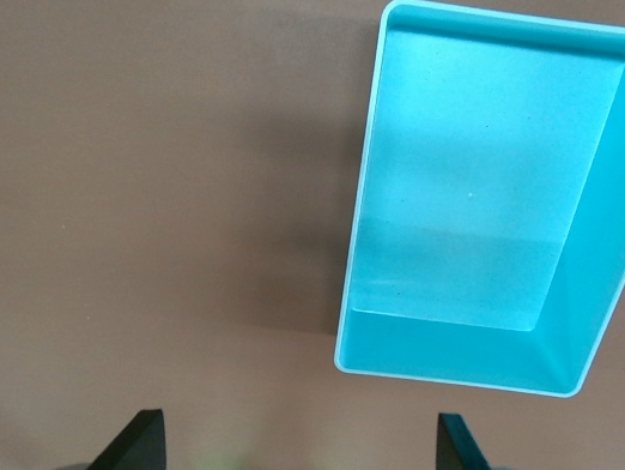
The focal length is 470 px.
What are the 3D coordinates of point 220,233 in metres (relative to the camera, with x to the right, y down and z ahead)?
(-0.099, -0.001, 0.512)

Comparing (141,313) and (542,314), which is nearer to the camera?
(542,314)

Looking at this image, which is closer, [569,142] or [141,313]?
[569,142]

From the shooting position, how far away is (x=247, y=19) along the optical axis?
434mm

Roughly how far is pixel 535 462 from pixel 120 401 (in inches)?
22.15

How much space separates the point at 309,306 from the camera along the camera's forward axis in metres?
0.536

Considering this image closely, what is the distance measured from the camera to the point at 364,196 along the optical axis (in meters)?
0.485

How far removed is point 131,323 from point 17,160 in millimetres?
215

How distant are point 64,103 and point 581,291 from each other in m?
0.549

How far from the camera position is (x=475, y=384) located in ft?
1.451

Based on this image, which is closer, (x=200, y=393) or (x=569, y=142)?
(x=569, y=142)

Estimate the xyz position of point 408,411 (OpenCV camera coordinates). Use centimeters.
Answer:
(12.4, 22.8, 58.1)

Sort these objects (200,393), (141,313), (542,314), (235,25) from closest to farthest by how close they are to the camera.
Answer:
(235,25)
(542,314)
(141,313)
(200,393)

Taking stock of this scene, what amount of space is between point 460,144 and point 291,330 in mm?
282

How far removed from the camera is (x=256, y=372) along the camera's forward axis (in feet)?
1.890

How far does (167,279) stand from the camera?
539 mm

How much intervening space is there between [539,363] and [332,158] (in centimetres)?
30.8

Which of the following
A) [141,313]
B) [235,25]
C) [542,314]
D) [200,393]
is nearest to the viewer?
[235,25]

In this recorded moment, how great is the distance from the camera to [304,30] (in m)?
0.433

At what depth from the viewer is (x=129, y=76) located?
18.15 inches

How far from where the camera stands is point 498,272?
19.77 inches

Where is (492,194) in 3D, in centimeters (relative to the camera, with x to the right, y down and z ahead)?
(18.7, -4.1, 47.2)

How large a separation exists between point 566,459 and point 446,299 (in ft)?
1.006
